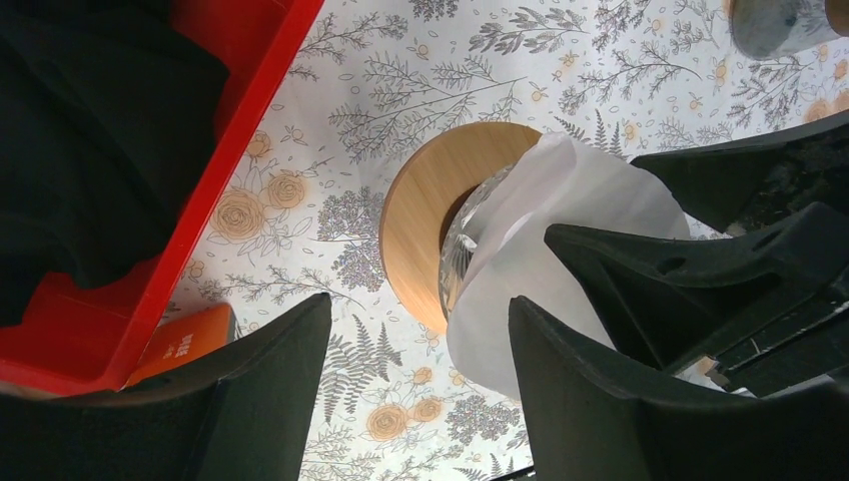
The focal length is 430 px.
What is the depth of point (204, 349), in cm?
27.1
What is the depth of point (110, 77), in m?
0.221
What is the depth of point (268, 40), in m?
0.296
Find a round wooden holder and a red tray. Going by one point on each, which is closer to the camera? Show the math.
Round wooden holder: pixel (476, 149), depth ~ 21.5 cm
Red tray: pixel (75, 346), depth ~ 27.0 cm
Depths: 21.5 < 27.0
Answer: round wooden holder
